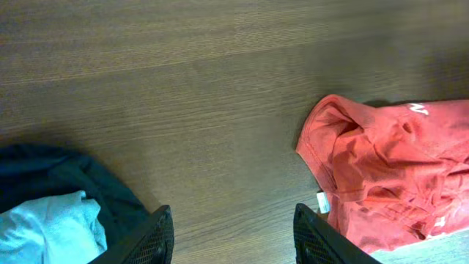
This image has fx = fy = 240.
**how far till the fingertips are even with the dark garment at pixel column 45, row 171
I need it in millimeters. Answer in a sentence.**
Ignoring sideways offset, the dark garment at pixel column 45, row 171 is ahead of the fingertips along the gripper's axis by 155 millimeters.

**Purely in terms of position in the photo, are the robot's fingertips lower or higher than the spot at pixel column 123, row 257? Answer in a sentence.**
In the photo, the robot's fingertips appear higher than the spot at pixel column 123, row 257.

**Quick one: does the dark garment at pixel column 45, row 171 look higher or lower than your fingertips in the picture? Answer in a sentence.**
In the picture, the dark garment at pixel column 45, row 171 appears higher than the fingertips.

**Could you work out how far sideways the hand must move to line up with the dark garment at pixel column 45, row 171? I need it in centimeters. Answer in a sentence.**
The lateral move that lines the hand up with the dark garment at pixel column 45, row 171 is 22.2 centimeters left.

